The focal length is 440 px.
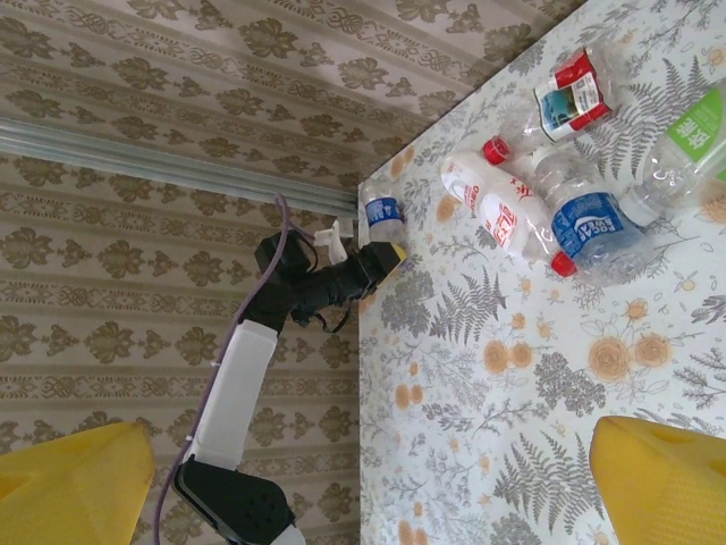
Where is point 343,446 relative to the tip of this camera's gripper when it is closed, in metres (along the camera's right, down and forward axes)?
(-0.047, 0.307, 0.774)

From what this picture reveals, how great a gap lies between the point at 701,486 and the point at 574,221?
1.232 feet

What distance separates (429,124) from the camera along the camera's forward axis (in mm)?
735

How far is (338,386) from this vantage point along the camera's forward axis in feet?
2.931

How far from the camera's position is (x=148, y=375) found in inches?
28.78

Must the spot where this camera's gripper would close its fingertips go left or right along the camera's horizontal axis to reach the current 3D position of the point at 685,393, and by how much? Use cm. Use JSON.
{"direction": "right", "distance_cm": 26.4}

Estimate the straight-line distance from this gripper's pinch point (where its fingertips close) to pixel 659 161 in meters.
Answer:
0.369

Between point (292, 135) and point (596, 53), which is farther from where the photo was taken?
point (292, 135)

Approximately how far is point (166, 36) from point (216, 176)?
0.324 metres

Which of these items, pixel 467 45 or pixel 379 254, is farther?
pixel 379 254

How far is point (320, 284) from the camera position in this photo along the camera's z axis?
651 mm

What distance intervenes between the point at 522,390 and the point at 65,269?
0.709 m

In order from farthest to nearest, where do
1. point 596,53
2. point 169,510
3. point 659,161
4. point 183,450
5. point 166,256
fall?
point 166,256 > point 169,510 > point 183,450 > point 596,53 > point 659,161

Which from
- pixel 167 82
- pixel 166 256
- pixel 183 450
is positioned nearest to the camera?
pixel 183 450

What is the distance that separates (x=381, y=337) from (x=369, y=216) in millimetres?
216

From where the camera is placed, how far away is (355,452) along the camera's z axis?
2.875ft

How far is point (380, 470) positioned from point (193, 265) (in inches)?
19.32

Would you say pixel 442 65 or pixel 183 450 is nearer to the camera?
pixel 183 450

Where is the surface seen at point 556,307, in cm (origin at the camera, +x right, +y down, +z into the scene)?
(20.7, 3.8, 48.2)

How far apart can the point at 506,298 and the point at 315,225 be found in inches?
20.20

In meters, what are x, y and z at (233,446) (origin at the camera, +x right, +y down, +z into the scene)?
(-0.153, 0.201, 0.507)

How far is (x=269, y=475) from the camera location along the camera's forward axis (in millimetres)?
788

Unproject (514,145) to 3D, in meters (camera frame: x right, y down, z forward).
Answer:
(0.180, -0.154, 0.538)

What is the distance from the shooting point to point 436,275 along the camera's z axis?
67.5cm

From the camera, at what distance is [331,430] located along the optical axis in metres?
0.863

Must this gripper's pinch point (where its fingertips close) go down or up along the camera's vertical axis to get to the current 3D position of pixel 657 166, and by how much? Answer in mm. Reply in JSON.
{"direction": "up", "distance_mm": 121}

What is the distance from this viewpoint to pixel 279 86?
63.9 centimetres
